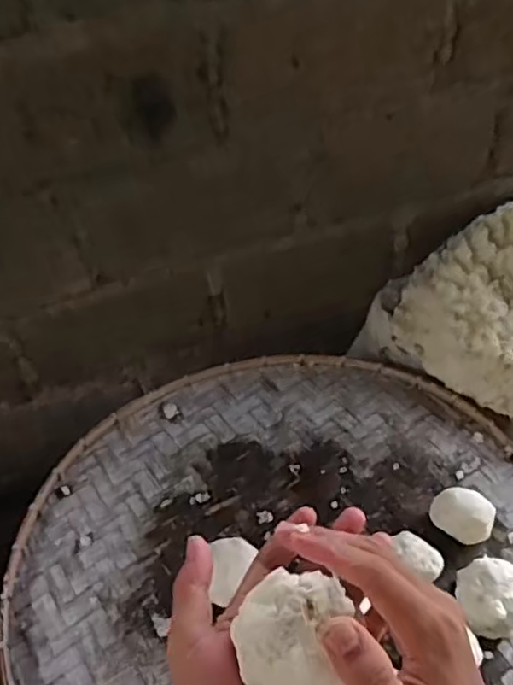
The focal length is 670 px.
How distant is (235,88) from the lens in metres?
0.882

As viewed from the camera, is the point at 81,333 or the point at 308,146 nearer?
the point at 308,146

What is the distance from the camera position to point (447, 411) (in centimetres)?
100.1

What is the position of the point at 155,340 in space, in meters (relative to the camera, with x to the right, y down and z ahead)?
(-0.167, -0.001, 1.137)

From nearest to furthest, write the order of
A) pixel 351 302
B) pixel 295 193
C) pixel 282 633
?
1. pixel 282 633
2. pixel 295 193
3. pixel 351 302

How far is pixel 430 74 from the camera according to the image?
3.119 ft

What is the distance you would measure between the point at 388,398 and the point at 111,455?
0.422 metres

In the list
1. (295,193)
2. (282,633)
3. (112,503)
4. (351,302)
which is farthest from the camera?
(351,302)

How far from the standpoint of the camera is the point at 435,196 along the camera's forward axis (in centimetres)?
109.8

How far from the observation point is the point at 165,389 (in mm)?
1058

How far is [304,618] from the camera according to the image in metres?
0.338

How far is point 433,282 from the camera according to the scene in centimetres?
103.9

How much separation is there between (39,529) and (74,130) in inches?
20.02

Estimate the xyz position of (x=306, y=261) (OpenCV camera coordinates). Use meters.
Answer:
(0.081, -0.128, 1.108)

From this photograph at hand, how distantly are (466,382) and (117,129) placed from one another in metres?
0.597

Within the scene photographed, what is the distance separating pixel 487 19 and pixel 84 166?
55.2 cm

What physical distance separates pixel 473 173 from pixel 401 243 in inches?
6.05

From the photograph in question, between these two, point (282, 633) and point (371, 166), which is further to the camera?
point (371, 166)

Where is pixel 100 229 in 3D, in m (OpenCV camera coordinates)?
(-0.211, -0.151, 0.941)

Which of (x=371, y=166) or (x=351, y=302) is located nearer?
(x=371, y=166)

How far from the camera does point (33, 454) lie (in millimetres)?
1182

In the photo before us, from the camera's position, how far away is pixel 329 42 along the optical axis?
2.863 ft

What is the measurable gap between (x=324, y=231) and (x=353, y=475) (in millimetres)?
397
